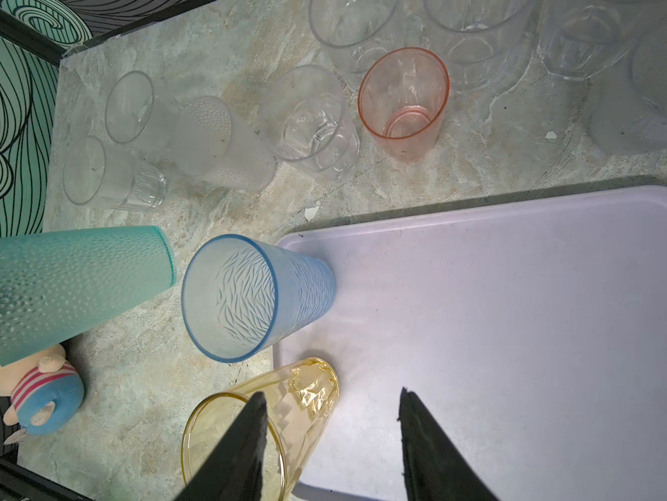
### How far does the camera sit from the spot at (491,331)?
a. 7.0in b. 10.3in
b

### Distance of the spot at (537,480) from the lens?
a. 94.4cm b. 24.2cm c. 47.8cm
b

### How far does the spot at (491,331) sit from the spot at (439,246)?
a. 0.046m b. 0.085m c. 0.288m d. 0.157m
b

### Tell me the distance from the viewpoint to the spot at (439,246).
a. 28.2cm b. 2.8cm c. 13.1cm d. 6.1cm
a

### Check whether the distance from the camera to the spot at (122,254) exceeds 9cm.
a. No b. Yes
b

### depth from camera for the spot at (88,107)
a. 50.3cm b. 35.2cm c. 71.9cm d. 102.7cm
a

